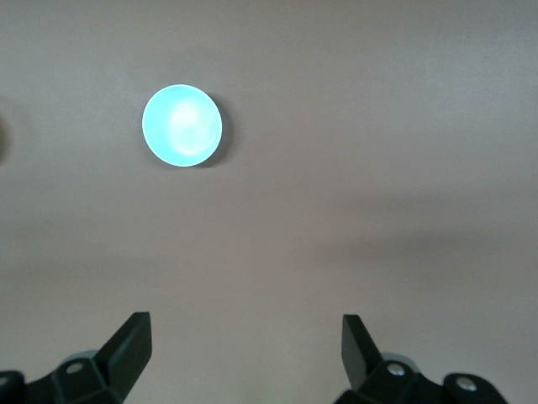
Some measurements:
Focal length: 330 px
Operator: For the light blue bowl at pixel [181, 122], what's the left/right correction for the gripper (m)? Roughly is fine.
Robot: 0.13 left
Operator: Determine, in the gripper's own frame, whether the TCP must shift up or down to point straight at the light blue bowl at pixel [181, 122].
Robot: up
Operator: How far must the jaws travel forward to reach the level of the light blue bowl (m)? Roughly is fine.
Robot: 0.38
